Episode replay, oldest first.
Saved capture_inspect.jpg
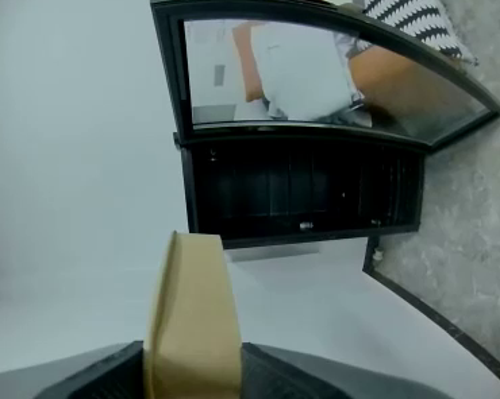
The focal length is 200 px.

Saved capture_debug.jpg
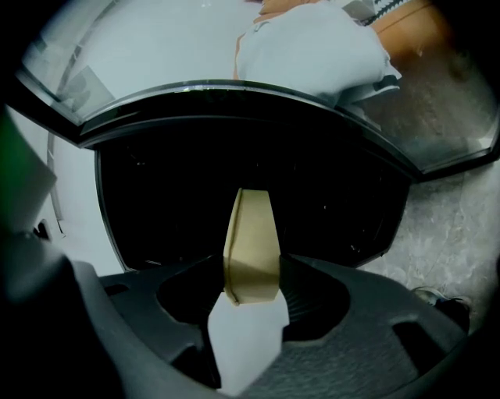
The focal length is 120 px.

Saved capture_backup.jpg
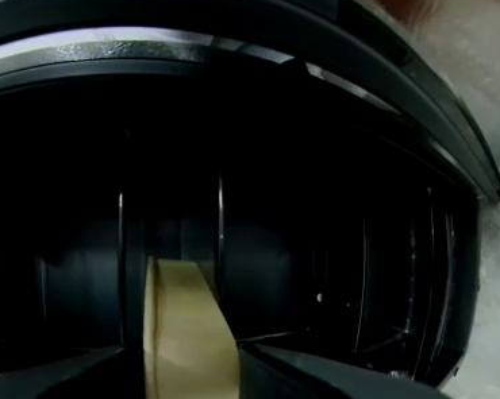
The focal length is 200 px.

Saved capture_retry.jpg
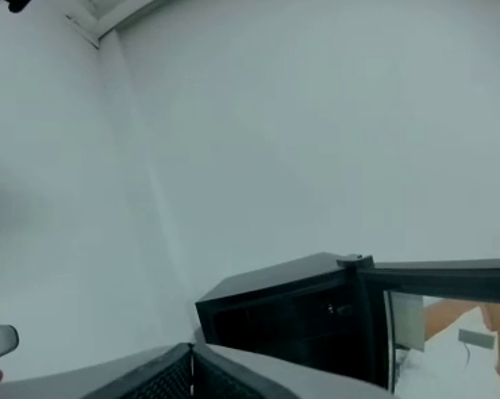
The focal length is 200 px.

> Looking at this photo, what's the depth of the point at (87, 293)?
~44.6 cm
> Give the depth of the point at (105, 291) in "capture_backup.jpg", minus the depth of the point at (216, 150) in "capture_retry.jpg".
-59.6 cm
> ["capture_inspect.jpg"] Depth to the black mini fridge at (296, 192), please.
~102.7 cm
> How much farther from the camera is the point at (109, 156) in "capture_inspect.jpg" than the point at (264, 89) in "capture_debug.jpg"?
76.1 cm
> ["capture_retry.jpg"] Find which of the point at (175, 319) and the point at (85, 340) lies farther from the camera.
The point at (175, 319)
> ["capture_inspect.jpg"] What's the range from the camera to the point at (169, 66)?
~34.5 cm
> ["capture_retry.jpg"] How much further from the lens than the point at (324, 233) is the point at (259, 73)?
~14.8 cm
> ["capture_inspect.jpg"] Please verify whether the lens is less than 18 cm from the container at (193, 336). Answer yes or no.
Yes
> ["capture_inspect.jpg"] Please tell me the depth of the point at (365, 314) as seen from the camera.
~84.4 cm
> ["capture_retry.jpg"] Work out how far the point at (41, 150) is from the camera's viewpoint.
~47.8 cm
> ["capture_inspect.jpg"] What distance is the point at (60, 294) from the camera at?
~76.0 cm
